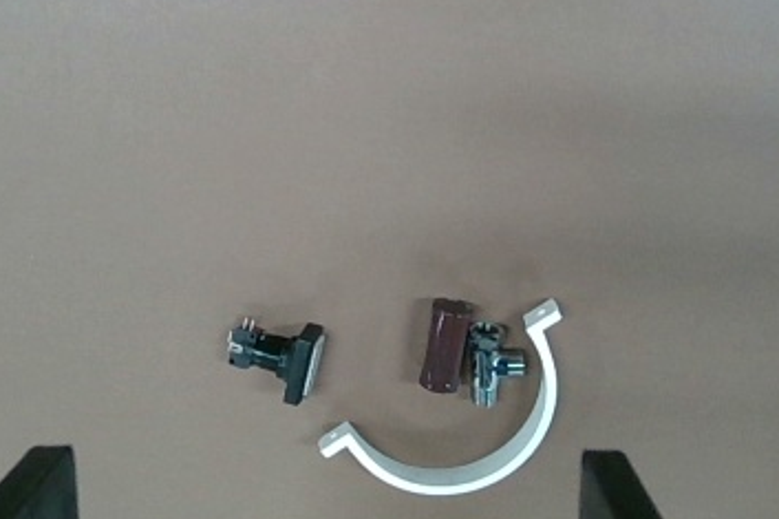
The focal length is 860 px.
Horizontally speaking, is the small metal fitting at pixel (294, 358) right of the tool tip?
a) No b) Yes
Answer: a
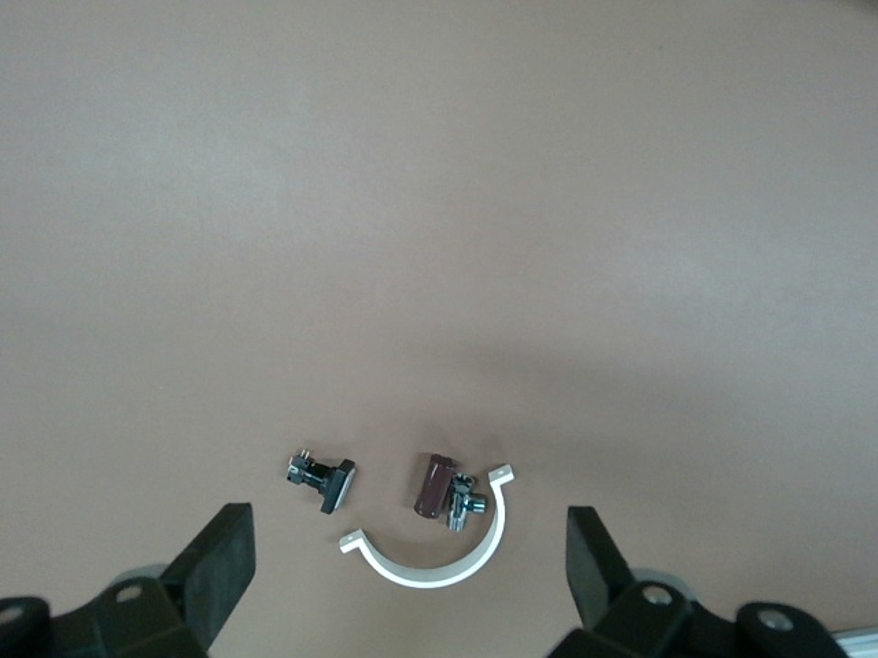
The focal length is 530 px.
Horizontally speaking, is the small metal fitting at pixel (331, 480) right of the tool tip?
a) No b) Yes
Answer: a
